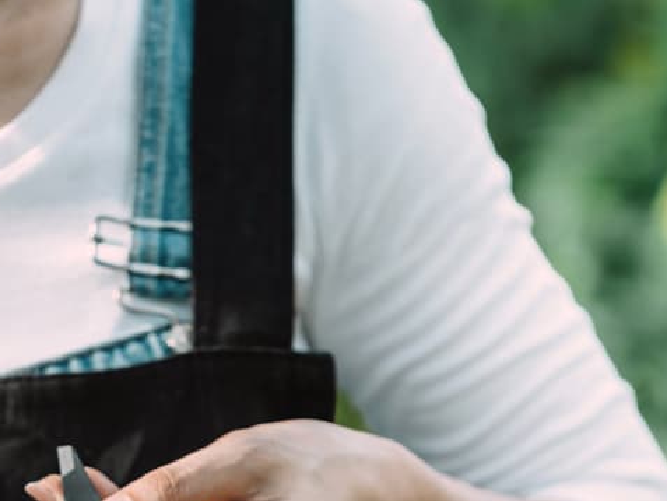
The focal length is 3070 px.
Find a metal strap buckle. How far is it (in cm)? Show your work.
Position in the image: (126, 241)
Edge pixels: (87, 234), (189, 269)
Size in pixels = sqrt((189 - 87)^2 + (269 - 234)^2) = 108 px
Actual size ≈ 4.2 cm
Distance = focal length * actual size / size in pixels = 3070 * 4.2 / 108 = 119.4 cm
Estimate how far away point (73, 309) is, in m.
1.216
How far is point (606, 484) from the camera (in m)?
1.280
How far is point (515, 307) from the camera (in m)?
1.256
